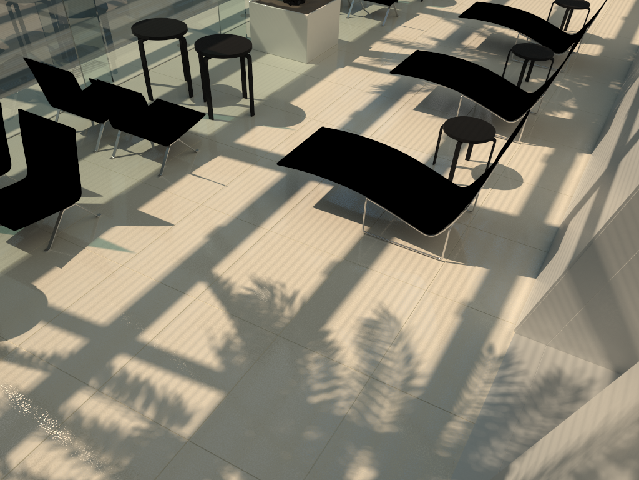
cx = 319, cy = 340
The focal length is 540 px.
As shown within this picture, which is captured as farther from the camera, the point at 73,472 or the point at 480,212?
the point at 480,212

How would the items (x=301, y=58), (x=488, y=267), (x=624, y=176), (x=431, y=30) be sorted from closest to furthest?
(x=624, y=176) → (x=488, y=267) → (x=301, y=58) → (x=431, y=30)

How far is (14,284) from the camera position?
4643 mm

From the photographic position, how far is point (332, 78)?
25.5 ft

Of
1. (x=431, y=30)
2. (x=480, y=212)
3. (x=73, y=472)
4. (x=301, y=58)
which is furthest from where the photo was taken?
(x=431, y=30)

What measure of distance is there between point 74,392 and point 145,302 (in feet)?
3.27

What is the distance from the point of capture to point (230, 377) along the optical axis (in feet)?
13.3

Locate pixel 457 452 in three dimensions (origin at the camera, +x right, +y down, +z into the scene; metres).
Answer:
(0.93, 0.75, 3.69)

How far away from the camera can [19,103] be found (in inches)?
245

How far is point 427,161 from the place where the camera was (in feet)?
20.7

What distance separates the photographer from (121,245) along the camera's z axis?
5044 millimetres

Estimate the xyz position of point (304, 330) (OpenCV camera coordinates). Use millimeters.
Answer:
(-119, -90, 4407)

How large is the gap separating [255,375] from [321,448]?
78 cm

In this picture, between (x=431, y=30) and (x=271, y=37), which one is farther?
(x=431, y=30)

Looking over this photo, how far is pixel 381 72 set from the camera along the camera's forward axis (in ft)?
26.2

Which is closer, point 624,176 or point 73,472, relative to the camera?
point 73,472

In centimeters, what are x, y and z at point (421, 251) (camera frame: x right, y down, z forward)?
(96, -84, 512)

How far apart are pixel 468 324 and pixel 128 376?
2.73 m

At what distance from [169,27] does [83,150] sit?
199 centimetres

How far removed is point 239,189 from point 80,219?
1605 millimetres

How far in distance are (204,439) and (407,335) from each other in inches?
71.0

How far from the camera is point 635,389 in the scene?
1.71m

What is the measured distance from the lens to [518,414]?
3927mm
